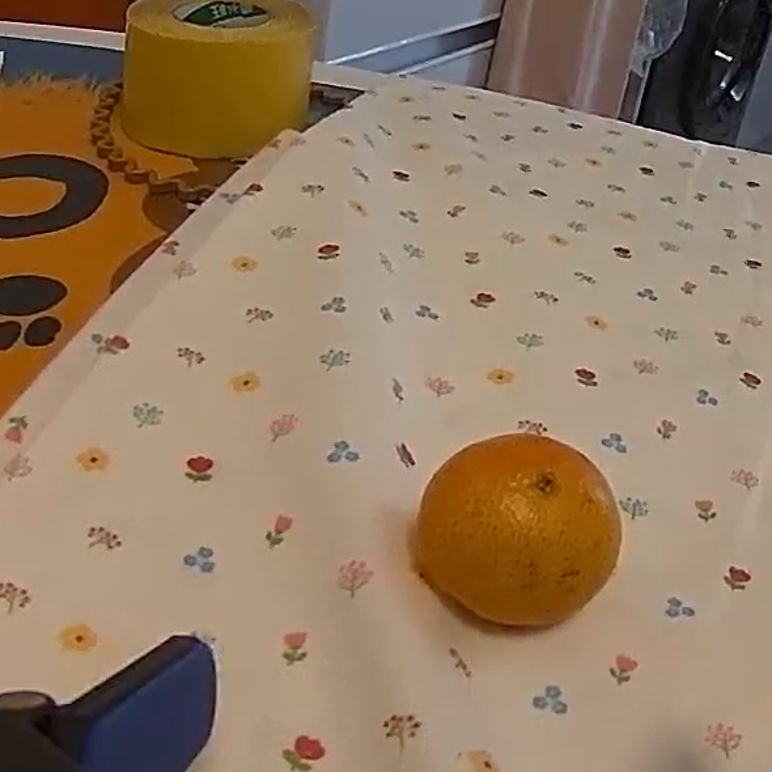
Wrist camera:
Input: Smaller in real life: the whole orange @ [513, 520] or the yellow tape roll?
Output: The whole orange
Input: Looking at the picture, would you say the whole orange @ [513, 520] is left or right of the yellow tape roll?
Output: Right
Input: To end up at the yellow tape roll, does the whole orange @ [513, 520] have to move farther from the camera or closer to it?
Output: Farther
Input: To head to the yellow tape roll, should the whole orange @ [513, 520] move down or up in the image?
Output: Up
